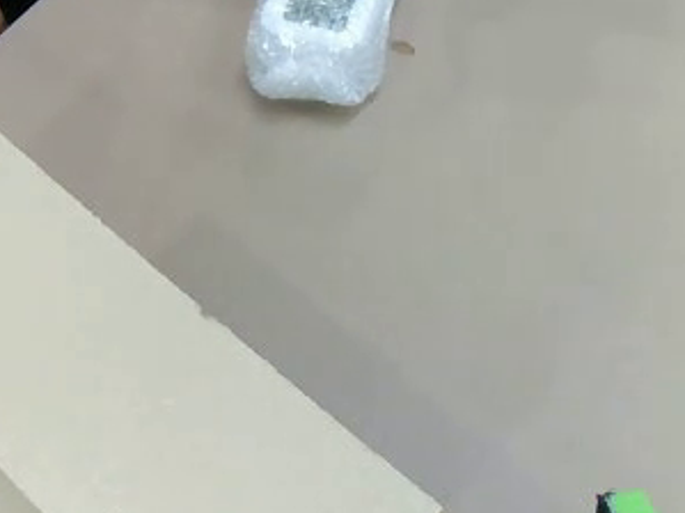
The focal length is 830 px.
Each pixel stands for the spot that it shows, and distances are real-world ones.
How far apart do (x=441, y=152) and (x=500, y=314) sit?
0.113 metres

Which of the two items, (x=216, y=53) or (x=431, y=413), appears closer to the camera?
(x=431, y=413)

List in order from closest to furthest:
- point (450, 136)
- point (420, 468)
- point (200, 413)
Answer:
point (200, 413) → point (420, 468) → point (450, 136)

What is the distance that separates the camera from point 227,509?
0.348 metres

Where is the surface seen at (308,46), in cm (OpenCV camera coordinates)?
(-2.1, -12.9, 49.7)

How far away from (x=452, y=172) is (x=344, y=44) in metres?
0.105

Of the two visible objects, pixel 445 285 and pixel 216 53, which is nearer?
pixel 445 285

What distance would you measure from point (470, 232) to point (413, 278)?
0.155 ft

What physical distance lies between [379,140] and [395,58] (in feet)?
0.215

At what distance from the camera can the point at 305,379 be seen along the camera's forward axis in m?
0.477

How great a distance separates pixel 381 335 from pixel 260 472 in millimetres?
152

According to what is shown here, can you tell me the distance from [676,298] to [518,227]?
11.0 centimetres

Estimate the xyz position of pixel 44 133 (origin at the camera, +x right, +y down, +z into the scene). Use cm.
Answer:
(-20.3, -8.5, 53.8)

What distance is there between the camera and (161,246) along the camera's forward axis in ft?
1.665

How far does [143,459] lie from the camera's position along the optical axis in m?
0.357

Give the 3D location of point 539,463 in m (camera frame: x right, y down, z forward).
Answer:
(0.114, 0.118, 0.458)

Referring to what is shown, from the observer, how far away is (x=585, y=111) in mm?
536

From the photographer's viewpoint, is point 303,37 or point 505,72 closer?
point 303,37

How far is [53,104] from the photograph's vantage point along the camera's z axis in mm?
546

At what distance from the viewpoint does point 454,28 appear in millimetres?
560

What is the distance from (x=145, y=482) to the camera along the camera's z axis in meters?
0.353

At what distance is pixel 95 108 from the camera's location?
54.4 centimetres

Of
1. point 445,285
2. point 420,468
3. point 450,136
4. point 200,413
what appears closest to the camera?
point 200,413
